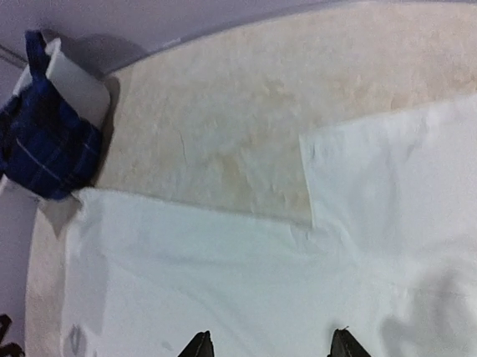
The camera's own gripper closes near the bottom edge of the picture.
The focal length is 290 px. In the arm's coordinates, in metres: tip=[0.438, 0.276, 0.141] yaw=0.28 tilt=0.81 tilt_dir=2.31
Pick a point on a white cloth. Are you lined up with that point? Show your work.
White cloth: pixel (414, 258)
Spot straight below the gripper: (341, 307)
Gap right in the picture ~ 0.059 m
Gap up in the picture ~ 0.033 m
Picture right, in the arm's axes = (cos(yaw), sin(yaw)) = (cos(0.28), sin(0.28)) = (0.961, 0.276)
Picture up, in the arm's axes = (-sin(yaw), cos(yaw)) = (-0.276, 0.961)
Move = gap right * picture right + gap up * picture up = 0.059 * (0.961, 0.276) + 0.033 * (-0.276, 0.961) = (0.048, 0.048) m
Goal = tip + move = (0.438, 0.276) + (0.048, 0.048) = (0.486, 0.324) m
Length of the move = sqrt(0.048**2 + 0.048**2) = 0.068 m
Lined up (within 0.02 m)? 0.068 >= 0.02, so no
